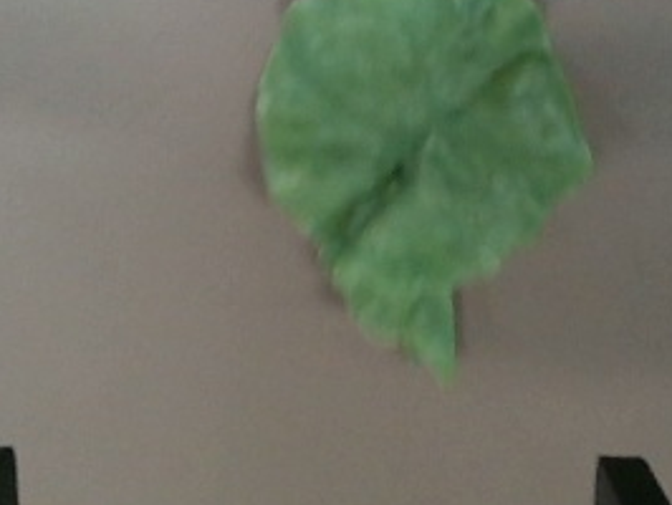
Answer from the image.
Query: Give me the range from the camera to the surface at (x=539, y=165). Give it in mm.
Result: 326 millimetres
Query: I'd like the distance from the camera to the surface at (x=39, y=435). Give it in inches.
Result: 15.4 inches
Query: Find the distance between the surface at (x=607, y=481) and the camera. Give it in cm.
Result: 14.4 centimetres
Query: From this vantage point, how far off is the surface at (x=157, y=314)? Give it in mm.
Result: 364 millimetres
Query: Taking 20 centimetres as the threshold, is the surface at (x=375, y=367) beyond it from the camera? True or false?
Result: true
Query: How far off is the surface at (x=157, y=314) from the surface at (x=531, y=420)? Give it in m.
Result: 0.150 metres
